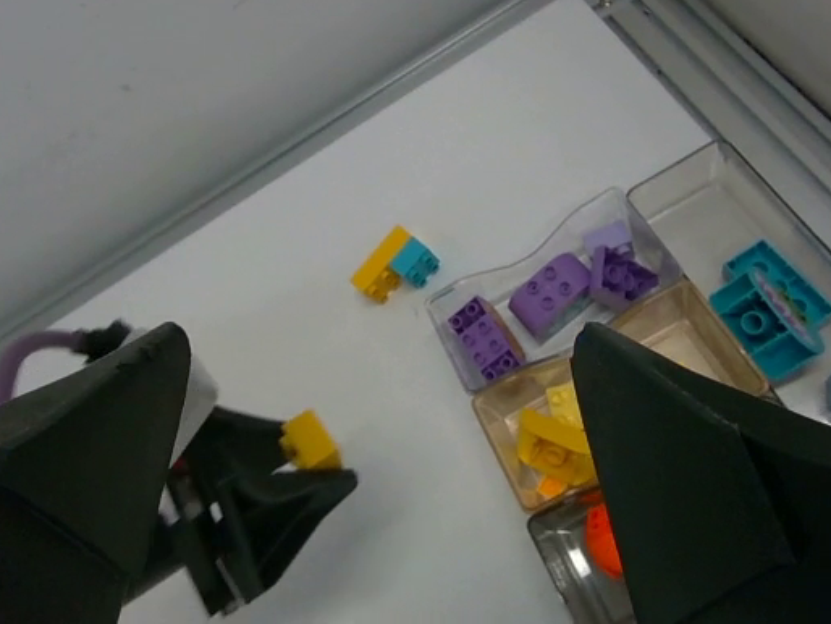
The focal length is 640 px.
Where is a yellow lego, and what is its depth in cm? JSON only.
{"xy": [306, 442], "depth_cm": 34.8}
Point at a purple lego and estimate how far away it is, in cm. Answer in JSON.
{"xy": [550, 299], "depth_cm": 44.8}
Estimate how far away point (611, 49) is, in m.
0.557
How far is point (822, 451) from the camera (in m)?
0.073
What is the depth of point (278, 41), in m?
0.611
